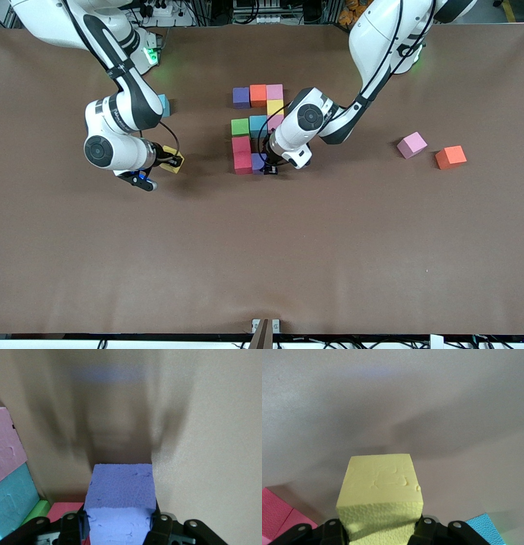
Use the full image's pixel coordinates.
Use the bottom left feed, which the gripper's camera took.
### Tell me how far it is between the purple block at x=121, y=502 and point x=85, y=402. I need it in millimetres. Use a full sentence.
The purple block at x=121, y=502 and point x=85, y=402 sit about 91 mm from each other.

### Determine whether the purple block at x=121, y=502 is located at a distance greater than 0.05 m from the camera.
Yes.

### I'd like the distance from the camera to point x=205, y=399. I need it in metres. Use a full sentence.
Point x=205, y=399 lies at roughly 0.133 m from the camera.

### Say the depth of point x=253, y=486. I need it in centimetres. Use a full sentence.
The distance between the lens and point x=253, y=486 is 17.4 cm.

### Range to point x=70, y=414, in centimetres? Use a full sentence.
The estimated depth of point x=70, y=414 from the camera is 14.7 cm.

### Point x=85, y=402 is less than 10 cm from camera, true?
No.

